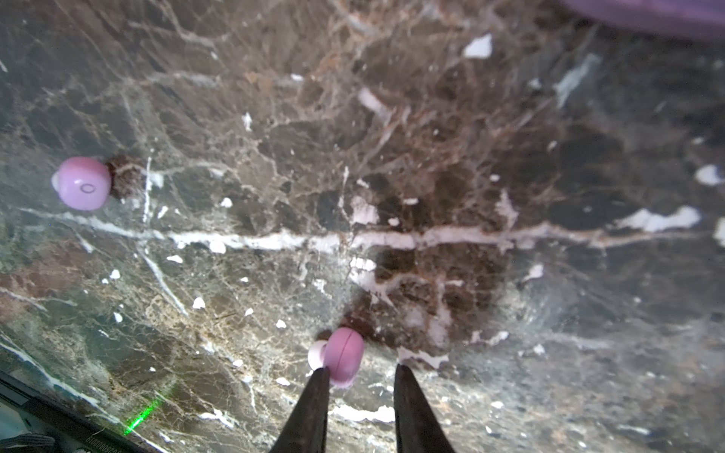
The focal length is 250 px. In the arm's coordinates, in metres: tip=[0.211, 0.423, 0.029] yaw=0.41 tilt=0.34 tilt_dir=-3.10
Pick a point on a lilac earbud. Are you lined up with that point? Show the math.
Lilac earbud: at (81, 178)
Where the gripper would land: (358, 376)
Error right in the image ≈ -0.115 m
Error up in the image ≈ 0.065 m
Image right, in the arm's axes = (cos(yaw), sin(yaw)) = (cos(0.41), sin(0.41)) = (0.917, 0.399)
Image up, in the arm's axes = (-sin(yaw), cos(yaw)) = (-0.399, 0.917)
Move = error right * image right + error up * image up = -0.115 * (0.917, 0.399) + 0.065 * (-0.399, 0.917) = (-0.131, 0.014) m
New position = tip + move = (0.211, 0.423) + (-0.131, 0.014) = (0.080, 0.437) m
Distance to move = sqrt((-0.131)^2 + 0.014^2) = 0.132 m
Lined up (within 0.02 m)? 0.132 >= 0.02, so no
